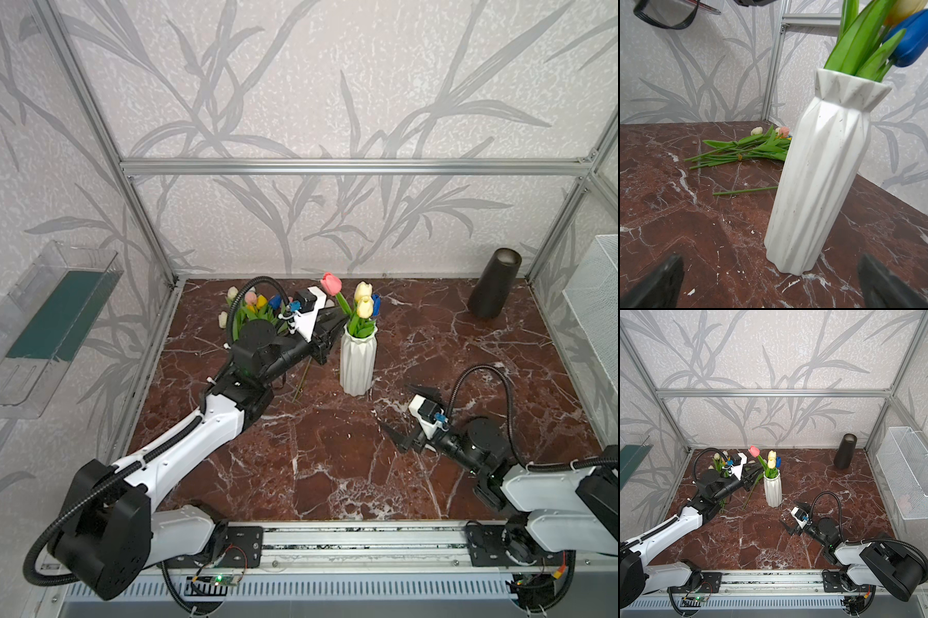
Q: Is the loose green stem seen at <745, 191> beyond where the jaws end up after a 61 centimeters advance along their pointing direction? Write 1 for yes and 0 for no.
A: 0
Q: The white ribbed vase seen at <817, 179> — how far ahead of the fingertips along the approach axis, in centimetres? Answer in a sentence.
A: The forward offset of the white ribbed vase seen at <817, 179> from the gripper's fingertips along the gripper's axis is 9.3 centimeters.
Q: The white ribbed vase seen at <817, 179> sits on which side of the fingers, left or right? Answer in a sentence.
A: To grasp the white ribbed vase seen at <817, 179>, the jaws have to slide right.
Q: Based on this wrist cam shot, is the loose green stem seen at <745, 191> left of where the TCP is now? Write 1 for yes and 0 for no.
A: 1
